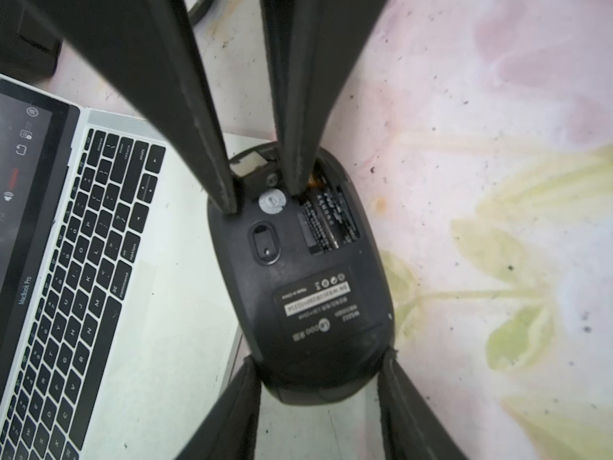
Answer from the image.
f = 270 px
Tell me the distance between the camera and point (325, 259). No need to be exact.
Answer:
93 mm
In terms of depth, which comes first from the camera: point (275, 106) or point (44, 167)?
Answer:
Point (275, 106)
Looking at this photo, what's the depth of point (45, 66)? No need to be exact.
Answer:
281 mm
Distance, point (45, 66) to point (275, 106)? No need to be exact.
Answer:
350 mm
Distance, point (570, 446) to point (325, 259)? No need to be exact.
Answer:
96 mm
Give me the range from the camera to point (570, 446). No need to be exact.
Answer:
86 mm
how far is point (574, 273) from point (146, 163) in real life
No need to be exact.
Answer:
228 mm
What's the distance from my viewpoint to point (146, 163)? No need to be exact.
Answer:
188 mm
